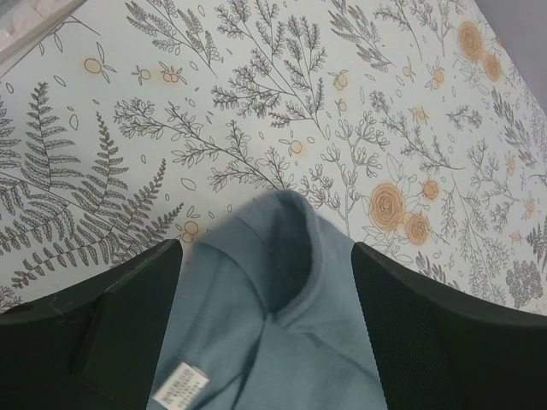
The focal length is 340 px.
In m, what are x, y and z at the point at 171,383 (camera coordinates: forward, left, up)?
(0.185, 0.053, -0.098)

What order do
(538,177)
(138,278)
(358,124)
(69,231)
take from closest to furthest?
1. (138,278)
2. (69,231)
3. (358,124)
4. (538,177)

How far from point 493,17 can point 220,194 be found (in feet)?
1.208

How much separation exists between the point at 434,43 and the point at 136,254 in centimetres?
31.3

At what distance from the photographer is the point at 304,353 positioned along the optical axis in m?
0.231

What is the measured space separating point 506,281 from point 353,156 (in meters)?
0.236

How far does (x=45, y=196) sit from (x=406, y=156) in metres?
0.265

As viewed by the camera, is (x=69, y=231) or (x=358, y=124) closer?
(x=69, y=231)

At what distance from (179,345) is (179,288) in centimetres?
3.2

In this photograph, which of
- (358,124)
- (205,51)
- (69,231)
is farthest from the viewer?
(358,124)

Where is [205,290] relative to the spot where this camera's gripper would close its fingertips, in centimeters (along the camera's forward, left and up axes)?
(5.1, 3.5, -3.2)

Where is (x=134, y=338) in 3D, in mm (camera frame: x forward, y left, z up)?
(100, 40, -39)

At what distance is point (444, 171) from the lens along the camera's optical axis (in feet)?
1.015

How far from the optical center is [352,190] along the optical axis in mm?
261

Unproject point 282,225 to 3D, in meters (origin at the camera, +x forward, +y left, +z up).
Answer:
(0.224, -0.010, -0.012)

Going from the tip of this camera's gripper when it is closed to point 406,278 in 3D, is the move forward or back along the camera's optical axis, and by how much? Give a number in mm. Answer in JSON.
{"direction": "back", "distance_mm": 51}

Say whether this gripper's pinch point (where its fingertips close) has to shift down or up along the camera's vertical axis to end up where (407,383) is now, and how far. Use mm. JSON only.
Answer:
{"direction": "down", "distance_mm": 29}

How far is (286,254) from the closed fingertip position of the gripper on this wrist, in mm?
77

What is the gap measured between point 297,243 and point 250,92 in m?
0.106

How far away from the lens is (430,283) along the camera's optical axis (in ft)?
0.311

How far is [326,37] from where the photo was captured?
0.253 metres

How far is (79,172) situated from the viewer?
0.180 m

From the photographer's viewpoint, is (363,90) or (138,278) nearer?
(138,278)

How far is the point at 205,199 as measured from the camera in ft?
0.689

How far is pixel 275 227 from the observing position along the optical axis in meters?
0.222

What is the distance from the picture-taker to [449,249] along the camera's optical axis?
1.017ft

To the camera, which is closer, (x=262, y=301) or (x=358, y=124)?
(x=262, y=301)
